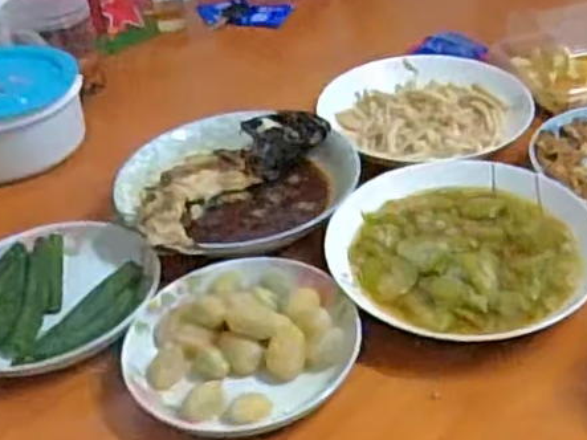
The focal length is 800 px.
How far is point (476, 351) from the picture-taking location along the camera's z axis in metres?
0.535

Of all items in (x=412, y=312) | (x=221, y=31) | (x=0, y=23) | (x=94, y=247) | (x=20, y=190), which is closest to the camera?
(x=412, y=312)

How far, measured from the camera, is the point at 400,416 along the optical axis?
0.506 metres

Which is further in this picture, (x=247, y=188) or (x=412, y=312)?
(x=247, y=188)

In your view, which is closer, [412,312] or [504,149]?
[412,312]

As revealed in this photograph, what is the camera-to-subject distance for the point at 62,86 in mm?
802

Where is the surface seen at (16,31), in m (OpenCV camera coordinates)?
(-0.289, -0.201, 0.880)

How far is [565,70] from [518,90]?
2.35 inches

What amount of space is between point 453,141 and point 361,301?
246 millimetres

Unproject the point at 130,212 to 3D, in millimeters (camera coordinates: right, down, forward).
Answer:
(-129, -7, 671)

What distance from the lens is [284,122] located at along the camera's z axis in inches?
28.14

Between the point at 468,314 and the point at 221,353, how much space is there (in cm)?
16.8

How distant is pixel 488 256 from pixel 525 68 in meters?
0.312

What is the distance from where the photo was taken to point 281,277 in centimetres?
59.1

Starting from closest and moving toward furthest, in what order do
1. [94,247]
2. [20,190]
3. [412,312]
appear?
[412,312] → [94,247] → [20,190]

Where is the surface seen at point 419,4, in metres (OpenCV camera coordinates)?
(0.191, -0.327, 1.188)

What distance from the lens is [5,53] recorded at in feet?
2.690

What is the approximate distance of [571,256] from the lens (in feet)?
1.887

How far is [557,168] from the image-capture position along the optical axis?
2.223ft

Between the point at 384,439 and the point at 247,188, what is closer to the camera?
the point at 384,439

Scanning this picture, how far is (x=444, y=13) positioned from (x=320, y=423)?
0.814 metres

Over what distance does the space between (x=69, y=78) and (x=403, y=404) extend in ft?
1.590

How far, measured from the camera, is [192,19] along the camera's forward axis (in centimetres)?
105.7
